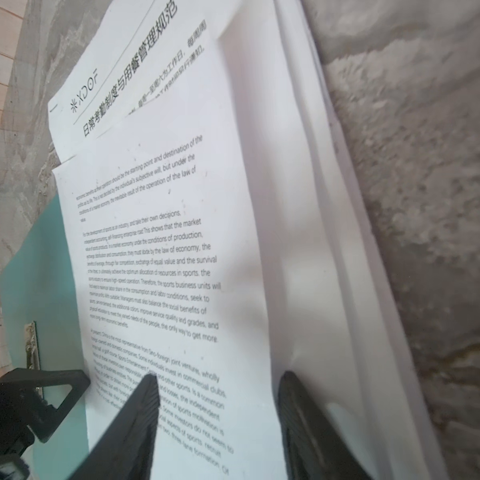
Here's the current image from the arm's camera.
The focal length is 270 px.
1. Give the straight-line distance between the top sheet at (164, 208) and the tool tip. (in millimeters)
approximately 82 millimeters
